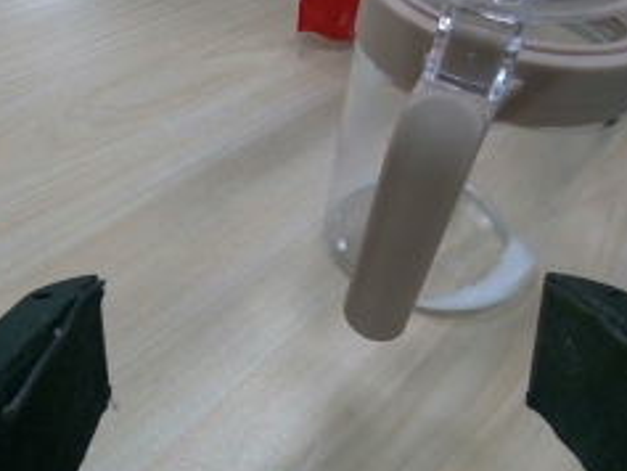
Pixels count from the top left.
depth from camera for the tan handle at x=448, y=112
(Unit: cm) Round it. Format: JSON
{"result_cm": 12}
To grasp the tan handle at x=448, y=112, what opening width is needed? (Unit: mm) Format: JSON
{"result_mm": 17}
